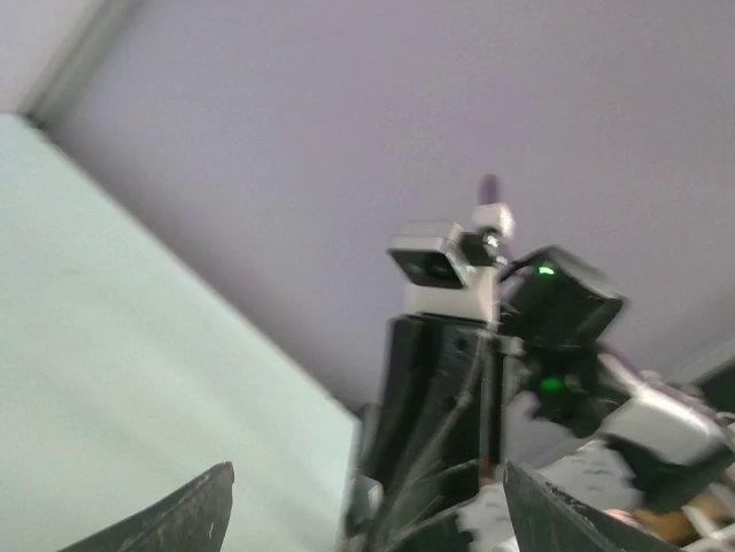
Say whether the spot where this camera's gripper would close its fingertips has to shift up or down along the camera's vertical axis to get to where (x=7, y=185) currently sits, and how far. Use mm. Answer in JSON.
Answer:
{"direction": "up", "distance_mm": 106}

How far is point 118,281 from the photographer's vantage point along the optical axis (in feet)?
1.498

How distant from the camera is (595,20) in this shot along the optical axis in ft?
1.827

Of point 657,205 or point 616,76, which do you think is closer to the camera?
point 616,76

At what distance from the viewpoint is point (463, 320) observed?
0.949ft

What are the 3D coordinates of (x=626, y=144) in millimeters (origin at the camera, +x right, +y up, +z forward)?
(346, 183, 603)

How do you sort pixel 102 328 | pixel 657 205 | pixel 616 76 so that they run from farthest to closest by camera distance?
pixel 657 205 > pixel 616 76 > pixel 102 328

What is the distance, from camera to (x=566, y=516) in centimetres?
10.1

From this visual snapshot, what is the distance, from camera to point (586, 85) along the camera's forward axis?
0.587m

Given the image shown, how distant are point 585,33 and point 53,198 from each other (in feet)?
2.121

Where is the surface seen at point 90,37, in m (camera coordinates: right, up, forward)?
(-0.399, 0.343, 0.630)

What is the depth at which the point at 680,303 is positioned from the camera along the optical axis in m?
0.678

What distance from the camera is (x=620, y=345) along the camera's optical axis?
0.719 m

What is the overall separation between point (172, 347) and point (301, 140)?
378 millimetres

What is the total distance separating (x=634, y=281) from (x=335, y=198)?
1.555 ft

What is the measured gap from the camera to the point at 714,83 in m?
0.565

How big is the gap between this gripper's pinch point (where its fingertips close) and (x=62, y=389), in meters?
0.339

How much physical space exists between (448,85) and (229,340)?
0.446 m

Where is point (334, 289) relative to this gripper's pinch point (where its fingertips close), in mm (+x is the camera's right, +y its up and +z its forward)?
(-59, 2, 597)

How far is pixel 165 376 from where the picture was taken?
10.3cm

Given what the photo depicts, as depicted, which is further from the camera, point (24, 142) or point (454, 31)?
point (454, 31)

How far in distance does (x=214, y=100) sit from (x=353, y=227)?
0.283 metres

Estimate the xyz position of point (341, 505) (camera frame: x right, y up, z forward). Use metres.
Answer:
(-0.035, -0.266, 0.526)

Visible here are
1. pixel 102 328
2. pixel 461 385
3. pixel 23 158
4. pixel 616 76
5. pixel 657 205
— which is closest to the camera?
pixel 461 385

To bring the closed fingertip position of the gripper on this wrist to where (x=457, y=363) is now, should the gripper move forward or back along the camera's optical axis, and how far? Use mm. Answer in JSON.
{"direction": "forward", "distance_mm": 124}

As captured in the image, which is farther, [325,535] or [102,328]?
[325,535]

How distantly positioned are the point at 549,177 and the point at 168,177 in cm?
55.6
